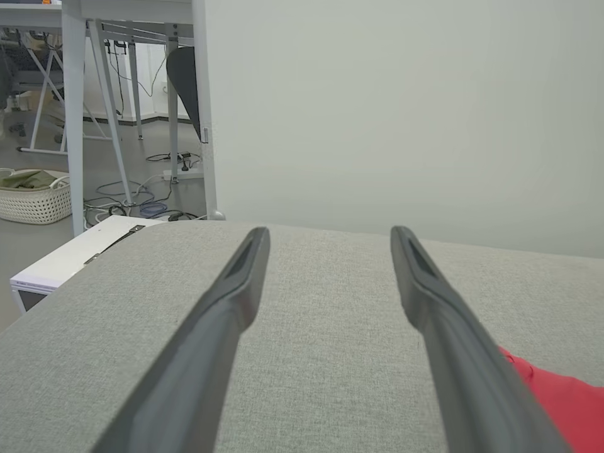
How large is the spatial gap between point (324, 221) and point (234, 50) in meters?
0.435

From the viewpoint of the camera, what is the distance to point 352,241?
19.42 inches

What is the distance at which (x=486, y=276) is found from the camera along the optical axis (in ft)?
1.348

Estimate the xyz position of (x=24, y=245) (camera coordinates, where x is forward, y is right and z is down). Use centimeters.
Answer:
(113.3, -100.5, 7.0)

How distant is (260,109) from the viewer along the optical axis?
0.687 m

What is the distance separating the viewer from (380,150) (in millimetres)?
671

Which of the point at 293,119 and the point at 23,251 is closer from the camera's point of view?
the point at 293,119

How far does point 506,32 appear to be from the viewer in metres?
0.526

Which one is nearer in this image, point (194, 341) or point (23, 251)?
point (194, 341)

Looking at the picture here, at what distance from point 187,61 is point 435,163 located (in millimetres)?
1145

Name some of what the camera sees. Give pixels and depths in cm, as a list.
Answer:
- woven basket (29,195): 116.7 cm

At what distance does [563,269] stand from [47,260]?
3.448 feet

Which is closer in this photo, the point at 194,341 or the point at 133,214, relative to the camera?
the point at 194,341

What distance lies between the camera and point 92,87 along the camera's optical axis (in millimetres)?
2211

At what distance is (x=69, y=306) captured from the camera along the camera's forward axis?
0.349 metres

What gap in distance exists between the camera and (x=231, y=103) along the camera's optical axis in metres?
0.695

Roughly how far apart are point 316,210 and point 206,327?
70.4 centimetres

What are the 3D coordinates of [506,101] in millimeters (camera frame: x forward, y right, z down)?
(577, 408, -250)
